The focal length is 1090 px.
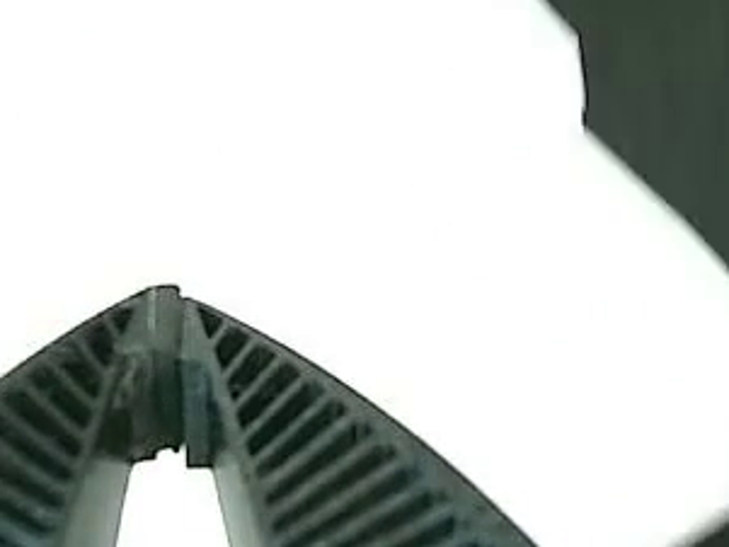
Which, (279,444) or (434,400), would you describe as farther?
(434,400)

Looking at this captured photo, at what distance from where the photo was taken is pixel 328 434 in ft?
0.35

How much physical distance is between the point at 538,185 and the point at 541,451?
0.04 metres

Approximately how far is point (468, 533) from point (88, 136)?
0.11 metres

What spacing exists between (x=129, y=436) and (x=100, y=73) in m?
0.08

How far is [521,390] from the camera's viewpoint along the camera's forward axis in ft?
0.59

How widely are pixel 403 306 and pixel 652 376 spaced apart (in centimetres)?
4.1

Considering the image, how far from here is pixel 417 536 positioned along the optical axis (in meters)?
0.09

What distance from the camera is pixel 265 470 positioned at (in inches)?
4.09

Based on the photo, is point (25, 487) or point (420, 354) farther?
point (420, 354)

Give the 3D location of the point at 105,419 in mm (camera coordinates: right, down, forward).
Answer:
(-26, 15, 109)

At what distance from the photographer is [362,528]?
0.307ft

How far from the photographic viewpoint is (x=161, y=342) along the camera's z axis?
0.412 feet

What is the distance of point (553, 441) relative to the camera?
18.1 centimetres

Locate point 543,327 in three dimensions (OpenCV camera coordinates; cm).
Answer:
(2.9, 0.9, 18.0)

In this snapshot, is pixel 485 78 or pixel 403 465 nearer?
pixel 403 465

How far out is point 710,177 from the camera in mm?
178
